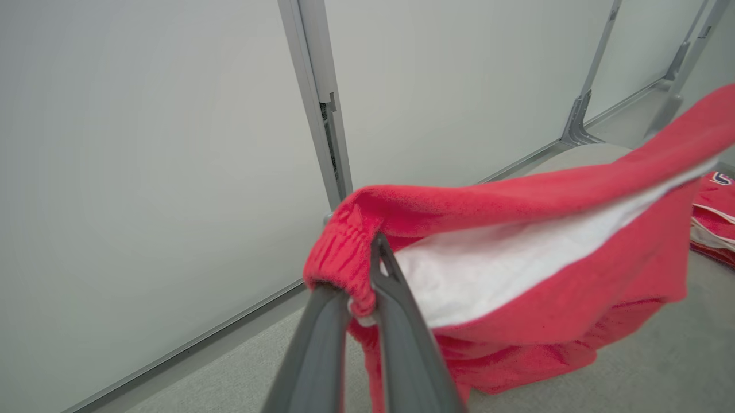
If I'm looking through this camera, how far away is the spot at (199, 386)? About 30.4 centimeters
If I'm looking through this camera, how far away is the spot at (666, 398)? About 23.1 centimeters
